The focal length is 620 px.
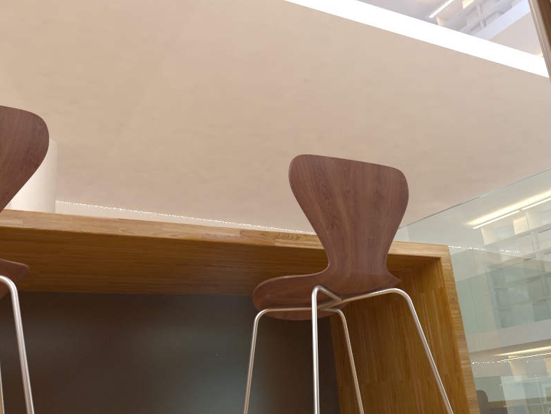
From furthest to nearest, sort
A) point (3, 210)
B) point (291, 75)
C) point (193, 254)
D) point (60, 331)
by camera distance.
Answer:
point (291, 75) > point (60, 331) > point (193, 254) > point (3, 210)

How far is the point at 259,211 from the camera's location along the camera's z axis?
8.92 metres

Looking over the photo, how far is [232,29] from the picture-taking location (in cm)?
508

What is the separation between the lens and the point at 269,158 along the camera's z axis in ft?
24.1

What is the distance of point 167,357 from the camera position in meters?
2.38

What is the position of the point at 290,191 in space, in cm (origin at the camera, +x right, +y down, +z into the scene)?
(20, -21, 832)

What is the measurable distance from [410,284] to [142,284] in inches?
39.4

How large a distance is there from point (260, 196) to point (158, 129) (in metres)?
2.28

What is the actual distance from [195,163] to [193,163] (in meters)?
0.02

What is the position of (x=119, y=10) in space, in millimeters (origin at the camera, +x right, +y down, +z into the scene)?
(-1209, -1519, 4714)

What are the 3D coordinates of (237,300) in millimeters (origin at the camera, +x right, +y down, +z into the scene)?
(-161, 389, 2601)

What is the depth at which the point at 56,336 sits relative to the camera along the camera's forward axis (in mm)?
2194

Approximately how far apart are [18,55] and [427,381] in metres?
4.32

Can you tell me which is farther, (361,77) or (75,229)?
(361,77)

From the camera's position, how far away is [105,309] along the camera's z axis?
231 centimetres

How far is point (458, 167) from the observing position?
7.80m

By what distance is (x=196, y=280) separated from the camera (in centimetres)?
226

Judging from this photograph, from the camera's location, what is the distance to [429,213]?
30.7 ft

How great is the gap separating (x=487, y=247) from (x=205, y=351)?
44.8 inches

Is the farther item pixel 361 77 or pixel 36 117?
pixel 361 77

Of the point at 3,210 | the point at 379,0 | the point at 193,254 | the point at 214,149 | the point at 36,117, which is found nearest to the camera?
the point at 36,117

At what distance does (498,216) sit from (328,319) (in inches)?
36.9

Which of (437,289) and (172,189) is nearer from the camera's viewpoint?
(437,289)
